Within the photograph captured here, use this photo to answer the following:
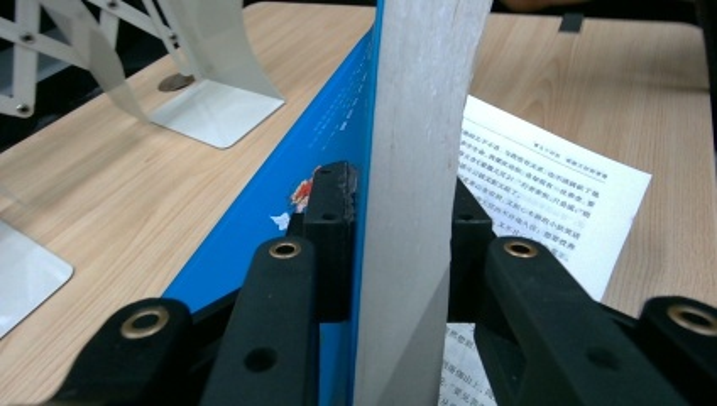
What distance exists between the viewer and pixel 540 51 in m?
0.38

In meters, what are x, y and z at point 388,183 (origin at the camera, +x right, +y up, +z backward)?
(0.006, 0.004, -0.074)

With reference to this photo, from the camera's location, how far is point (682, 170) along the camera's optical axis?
245mm

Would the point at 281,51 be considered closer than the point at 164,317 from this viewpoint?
No

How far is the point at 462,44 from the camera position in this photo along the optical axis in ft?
0.24

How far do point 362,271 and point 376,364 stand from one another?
20 millimetres

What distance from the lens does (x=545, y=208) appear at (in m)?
0.16

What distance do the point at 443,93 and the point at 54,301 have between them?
28.5 centimetres

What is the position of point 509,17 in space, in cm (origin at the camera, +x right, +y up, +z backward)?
(18.2, 22.4, -44.0)

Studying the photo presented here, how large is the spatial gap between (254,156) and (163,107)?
0.16 metres

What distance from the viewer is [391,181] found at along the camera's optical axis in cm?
7.4

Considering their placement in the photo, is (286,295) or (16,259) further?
(16,259)

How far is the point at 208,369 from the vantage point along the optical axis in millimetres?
65

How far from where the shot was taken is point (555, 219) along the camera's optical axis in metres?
0.16

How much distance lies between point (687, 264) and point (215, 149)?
0.35m

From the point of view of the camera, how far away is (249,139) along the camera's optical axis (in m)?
0.34

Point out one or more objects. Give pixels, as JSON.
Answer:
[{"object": "blue cover", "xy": [279, 203]}]
